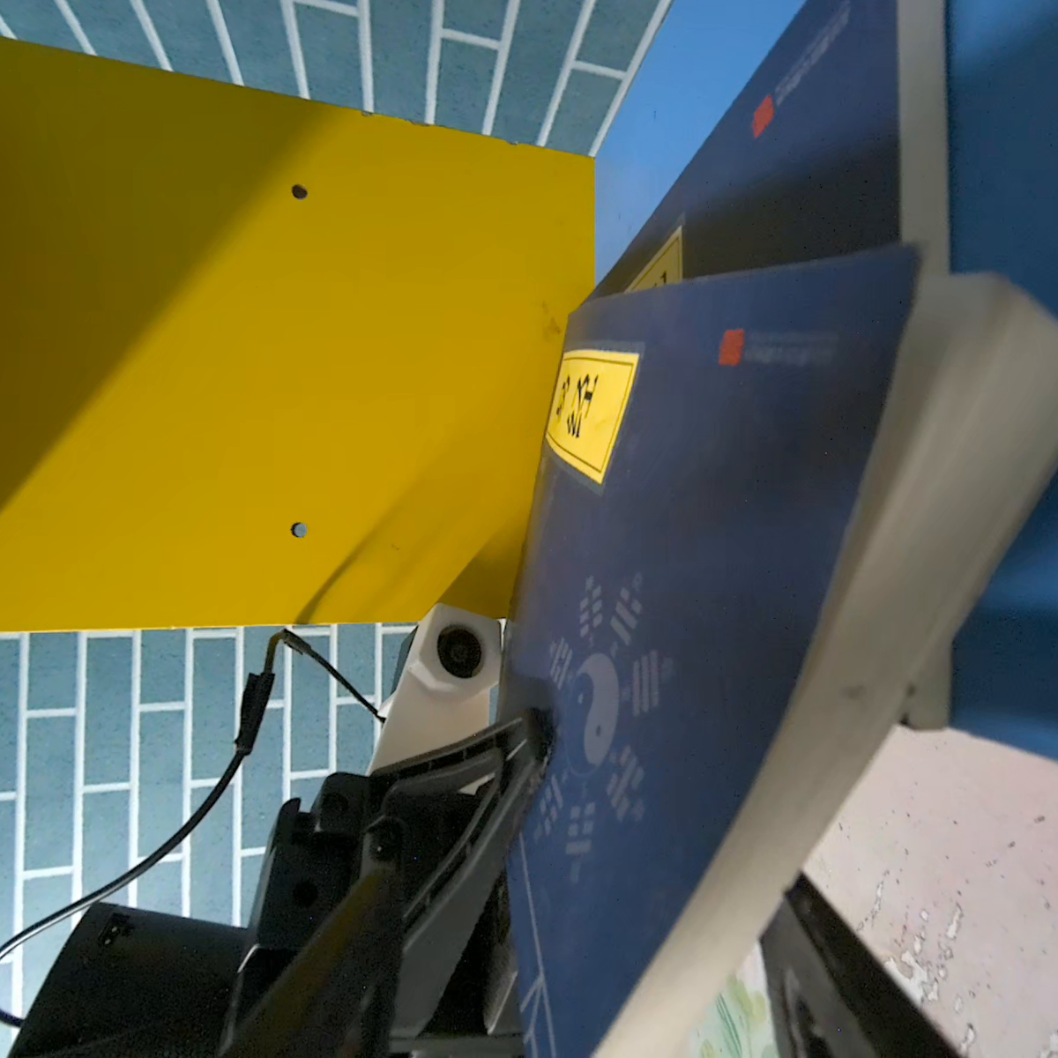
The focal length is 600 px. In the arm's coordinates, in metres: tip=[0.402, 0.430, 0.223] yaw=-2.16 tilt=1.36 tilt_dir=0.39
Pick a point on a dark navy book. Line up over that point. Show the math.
Dark navy book: at (724, 380)
Going straight down, the gripper lands at: (623, 880)
Gap right in the picture: about 0.005 m
Gap up in the picture: about 0.079 m
Picture right, in the arm's axes = (cos(yaw), sin(yaw)) = (cos(-2.16), sin(-2.16)) = (-0.556, -0.831)
Picture up, in the arm's axes = (-sin(yaw), cos(yaw)) = (0.831, -0.556)
Move = gap right * picture right + gap up * picture up = 0.005 * (-0.556, -0.831) + 0.079 * (0.831, -0.556) = (0.063, -0.048) m
New position = tip + move = (0.402, 0.430) + (0.063, -0.048) = (0.465, 0.382) m
Length of the move = sqrt(0.063^2 + (-0.048)^2) = 0.079 m
Already lined up (within 0.02 m)? 0.079 >= 0.02, so no
